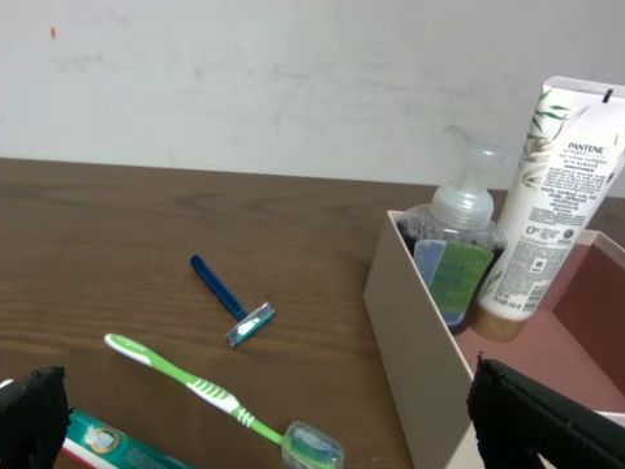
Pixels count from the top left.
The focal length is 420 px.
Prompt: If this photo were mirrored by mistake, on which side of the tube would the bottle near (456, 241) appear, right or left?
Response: right

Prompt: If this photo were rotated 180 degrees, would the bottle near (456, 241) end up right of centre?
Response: no

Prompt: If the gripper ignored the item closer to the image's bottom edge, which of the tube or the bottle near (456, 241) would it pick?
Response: the tube

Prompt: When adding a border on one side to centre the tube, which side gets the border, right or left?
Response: right

